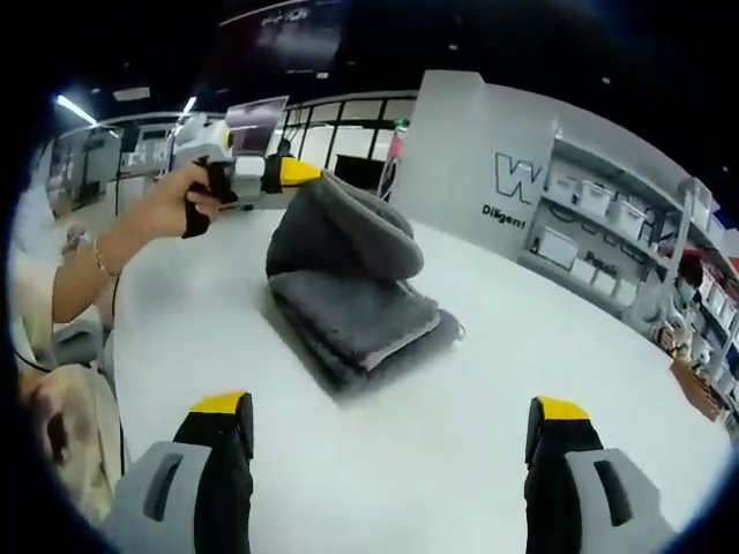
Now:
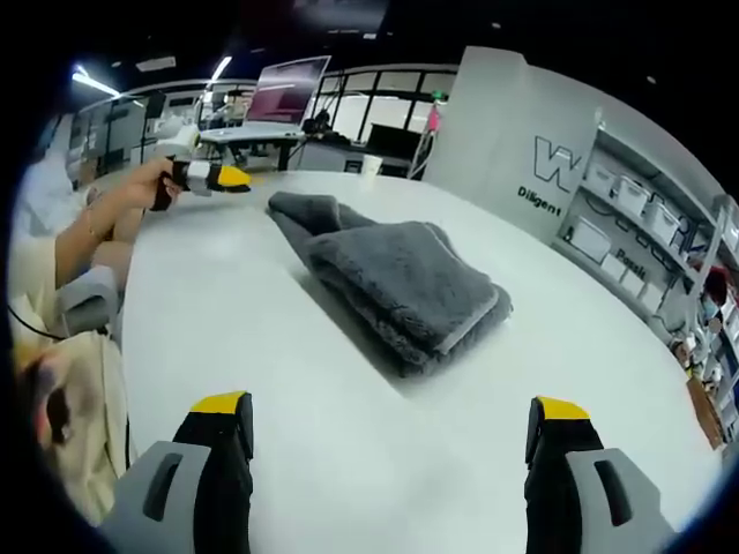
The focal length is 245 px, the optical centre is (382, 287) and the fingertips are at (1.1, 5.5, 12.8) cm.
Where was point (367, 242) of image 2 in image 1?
[313, 278]
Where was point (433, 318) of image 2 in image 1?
[363, 340]
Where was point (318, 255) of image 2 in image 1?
[276, 291]
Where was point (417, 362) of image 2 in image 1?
[344, 378]
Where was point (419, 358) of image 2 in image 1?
[346, 374]
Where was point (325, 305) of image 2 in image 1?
[280, 332]
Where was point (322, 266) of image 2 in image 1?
[280, 300]
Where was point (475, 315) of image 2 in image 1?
[406, 337]
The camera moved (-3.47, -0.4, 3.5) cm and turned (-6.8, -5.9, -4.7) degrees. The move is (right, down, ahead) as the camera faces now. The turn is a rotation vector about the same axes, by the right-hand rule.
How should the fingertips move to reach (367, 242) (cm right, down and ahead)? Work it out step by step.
Match in image 1: (313, 278)
Lens distortion: too large to triangulate
Depth ≈ 22.2 cm
Right of the camera = (x - centre x) × depth / focal length = (367 - 382) × 22.2 / 245 = -1.4 cm
Down from the camera = (y - centre y) × depth / focal length = (242 - 287) × 22.2 / 245 = -4.1 cm
From the fingertips = (right, down, depth) - fingertips = (-1.4, -4.1, 22.2) - (1.1, 5.5, 12.8) = (-2.5, -9.6, 9.4) cm
Would closing now pinch that exact spot? no
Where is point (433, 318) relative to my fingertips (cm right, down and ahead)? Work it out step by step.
Match in image 1: (363, 340)
Lens distortion: small
Without the rotation = (363, 340) rotated by (6.8, 5.9, 4.7) degrees = (385, 309)
Shift in x = 385 - 433 = -48 px
Pixels from centre = 385 - 382 = 3 px
Depth = (focal length × move right - pixels from centre × move ahead) / shift = (245 × (-3.47) - 3 × 3.5) / (-48) = (-850.15 - 10.5) / (-48) = -860.65 / (-48) = 17.9 cm
Right of the camera = (x - centre x) × depth / focal length = (433 - 382) × 17.9 / 245 = 3.7 cm
Down from the camera = (y - centre y) × depth / focal length = (318 - 287) × 17.9 / 245 = 2.3 cm
From the fingertips = (right, down, depth) - fingertips = (3.7, 2.3, 17.9) - (1.1, 5.5, 12.8) = (2.6, -3.2, 5.1) cm
Would closing now pinch that exact spot? no
